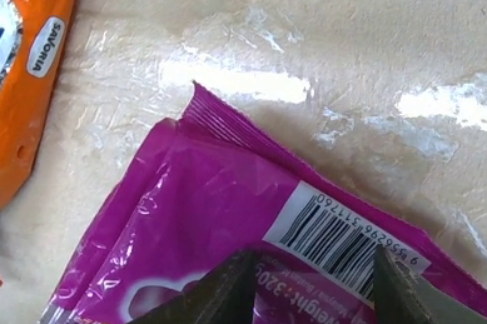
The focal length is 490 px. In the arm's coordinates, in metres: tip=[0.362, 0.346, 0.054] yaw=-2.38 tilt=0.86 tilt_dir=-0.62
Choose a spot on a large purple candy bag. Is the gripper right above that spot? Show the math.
Large purple candy bag: pixel (209, 189)
Going straight down, the gripper lands at: (310, 259)
Gap right in the picture ≈ -0.025 m
Gap up in the picture ≈ 0.021 m
Picture right, in the arm's axes = (cos(yaw), sin(yaw)) = (cos(-2.38), sin(-2.38)) = (-0.724, -0.690)
Picture up, in the arm's axes = (-sin(yaw), cos(yaw)) = (0.690, -0.724)
Move = gap right × picture right + gap up × picture up = -0.025 × (-0.724, -0.690) + 0.021 × (0.690, -0.724) = (0.033, 0.002) m
Target = tip + move = (0.362, 0.346) + (0.033, 0.002) = (0.395, 0.348) m
Length of the move = √(0.033² + 0.002²) = 0.033 m
Lined up (within 0.02 m)? 0.033 ≥ 0.02, so no
